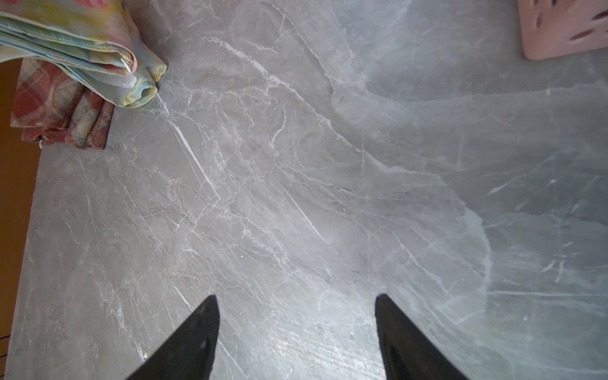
est. distance the folded red-and-cream plaid skirt located at 59,108 to the spot at 426,353: 49.0cm
depth reading for the pastel floral skirt located at 82,43: 24.0cm
depth at the folded red-and-cream plaid skirt located at 59,108: 31.6cm
range to the spot at 505,265: 14.0cm
the spot at 545,94 z distance from camera: 14.1cm
foreground pick, the spot at 426,353 vs the spot at 44,284: the spot at 426,353
less depth (the spot at 349,167 vs the spot at 161,309): the spot at 349,167
